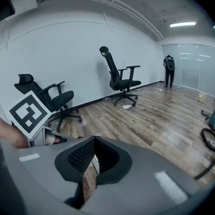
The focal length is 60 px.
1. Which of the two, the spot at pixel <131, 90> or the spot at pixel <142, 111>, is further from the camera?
The spot at pixel <131, 90>
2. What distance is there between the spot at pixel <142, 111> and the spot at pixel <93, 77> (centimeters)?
Approximately 122 cm
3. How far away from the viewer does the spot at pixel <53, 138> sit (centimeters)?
Approximately 10 cm
